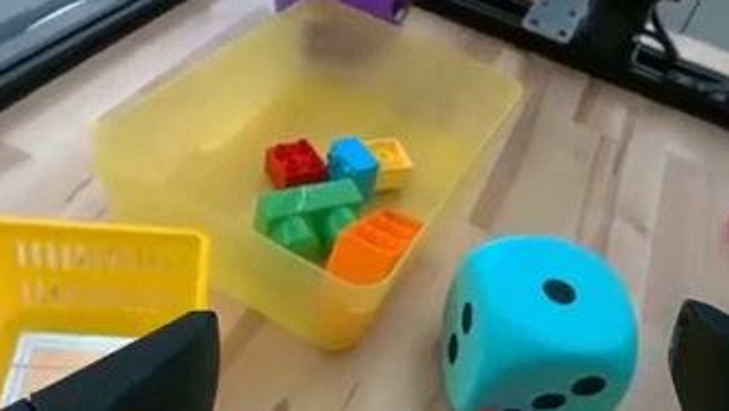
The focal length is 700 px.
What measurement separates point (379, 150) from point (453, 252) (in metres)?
0.090

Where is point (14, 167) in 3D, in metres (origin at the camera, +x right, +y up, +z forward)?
(-0.222, 0.024, 0.449)

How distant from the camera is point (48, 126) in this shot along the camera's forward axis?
485 millimetres

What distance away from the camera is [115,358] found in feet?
0.285

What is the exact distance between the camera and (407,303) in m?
0.426

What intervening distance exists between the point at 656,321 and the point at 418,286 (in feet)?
0.528

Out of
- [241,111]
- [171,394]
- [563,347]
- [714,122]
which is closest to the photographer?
[171,394]

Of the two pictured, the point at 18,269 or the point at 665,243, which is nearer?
the point at 18,269

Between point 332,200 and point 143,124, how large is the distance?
0.127 meters

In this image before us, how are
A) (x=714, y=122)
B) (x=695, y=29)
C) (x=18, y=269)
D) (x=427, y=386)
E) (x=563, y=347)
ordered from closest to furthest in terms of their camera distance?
(x=563, y=347) < (x=18, y=269) < (x=427, y=386) < (x=714, y=122) < (x=695, y=29)

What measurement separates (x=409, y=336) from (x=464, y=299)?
59 mm

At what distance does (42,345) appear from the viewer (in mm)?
329

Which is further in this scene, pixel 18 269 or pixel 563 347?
pixel 18 269

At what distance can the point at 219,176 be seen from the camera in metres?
0.480

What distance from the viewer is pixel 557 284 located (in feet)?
1.142

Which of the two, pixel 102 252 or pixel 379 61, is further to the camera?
pixel 379 61

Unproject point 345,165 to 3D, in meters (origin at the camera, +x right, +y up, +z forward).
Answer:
(-0.012, 0.026, 0.464)

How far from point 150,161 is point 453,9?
1.236ft

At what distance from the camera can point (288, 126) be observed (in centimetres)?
53.3

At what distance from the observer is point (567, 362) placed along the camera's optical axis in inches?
12.58

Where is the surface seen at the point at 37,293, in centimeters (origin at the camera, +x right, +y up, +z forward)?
(-16.7, -4.5, 36.1)

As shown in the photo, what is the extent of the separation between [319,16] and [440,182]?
0.167 meters

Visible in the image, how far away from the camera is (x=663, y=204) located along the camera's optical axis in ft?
1.806
